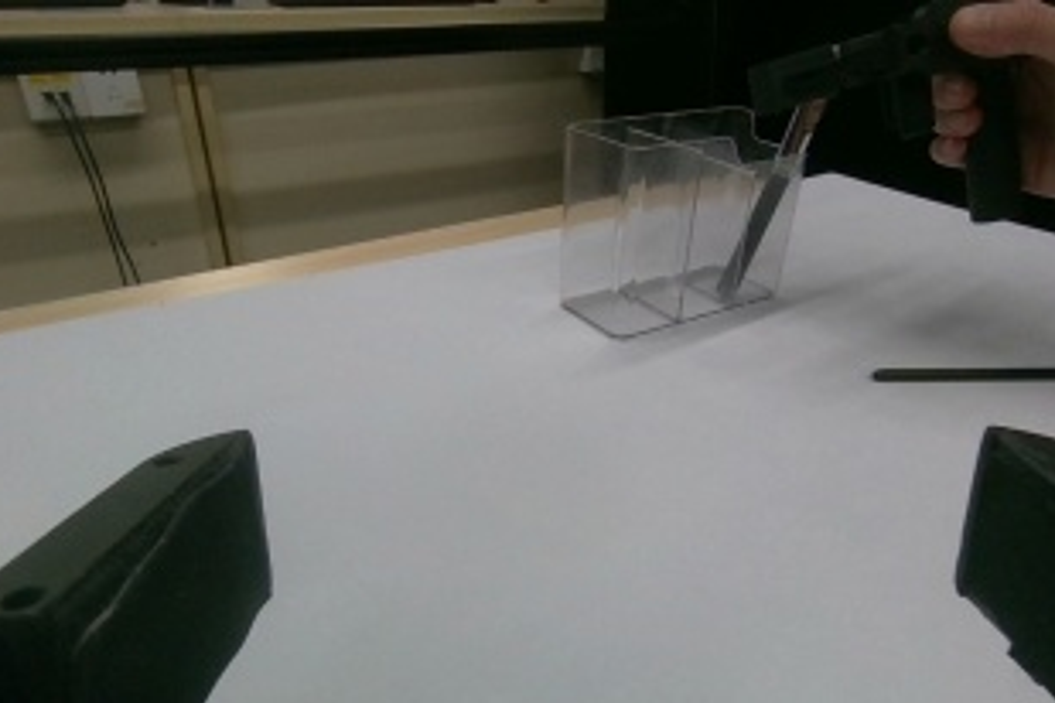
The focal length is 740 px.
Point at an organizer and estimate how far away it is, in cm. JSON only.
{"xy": [677, 185], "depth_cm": 36.3}
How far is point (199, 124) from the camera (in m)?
1.35
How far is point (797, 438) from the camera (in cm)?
31.9
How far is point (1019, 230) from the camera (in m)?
0.57
